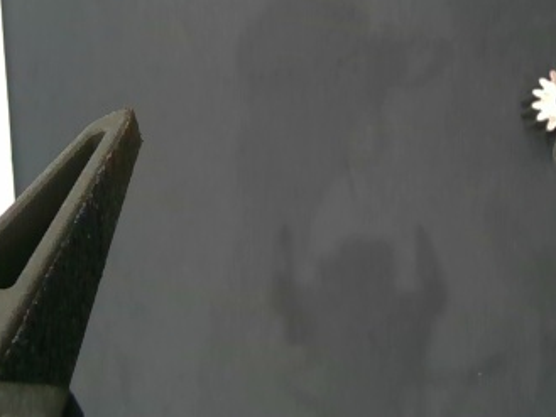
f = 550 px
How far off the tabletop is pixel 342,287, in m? 0.000 m
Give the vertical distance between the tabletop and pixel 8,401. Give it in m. 0.378 m
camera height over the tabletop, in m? 0.442 m
